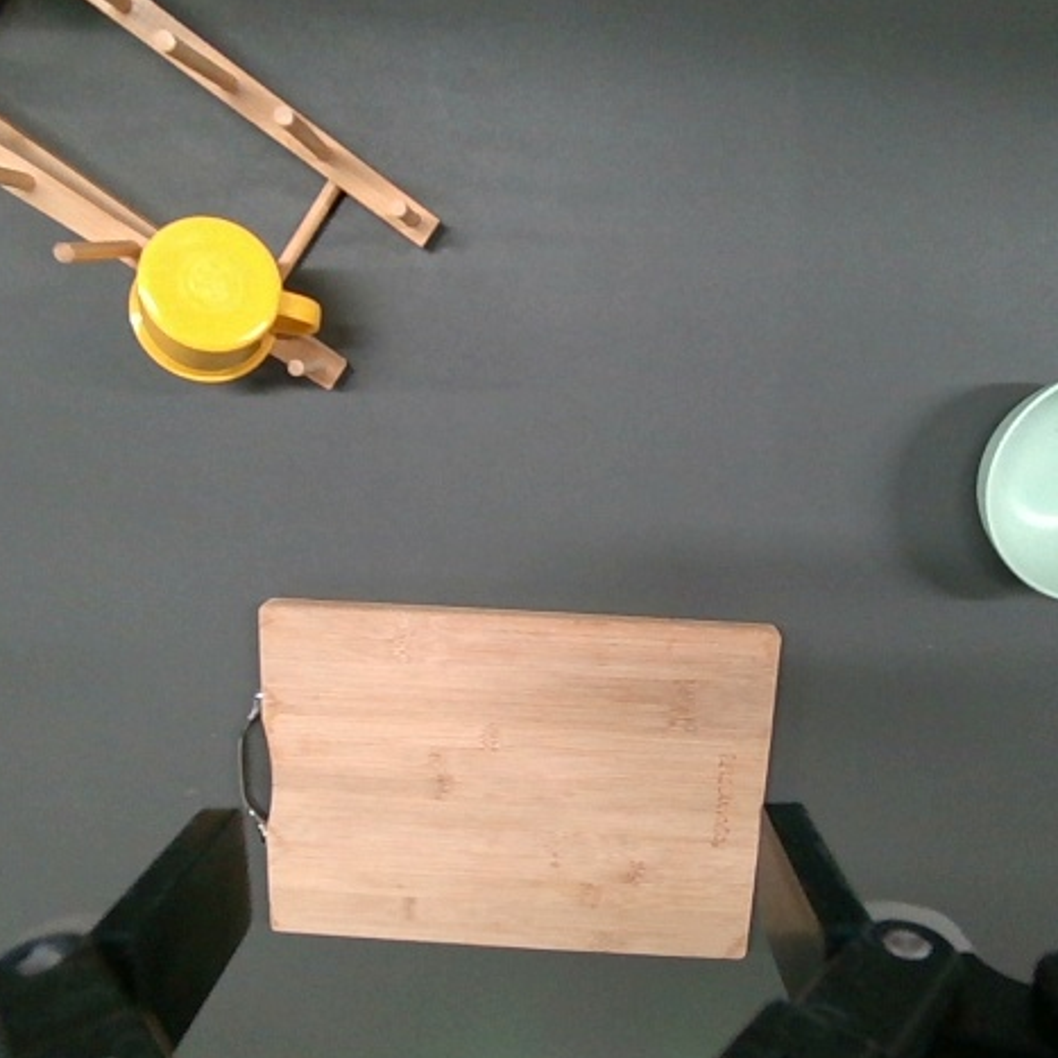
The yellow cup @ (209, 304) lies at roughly 42.6cm from the camera.
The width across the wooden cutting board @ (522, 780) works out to 32.2cm.
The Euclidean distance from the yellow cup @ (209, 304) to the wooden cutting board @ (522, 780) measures 34.4cm.
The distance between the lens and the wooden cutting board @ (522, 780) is 57.5cm.
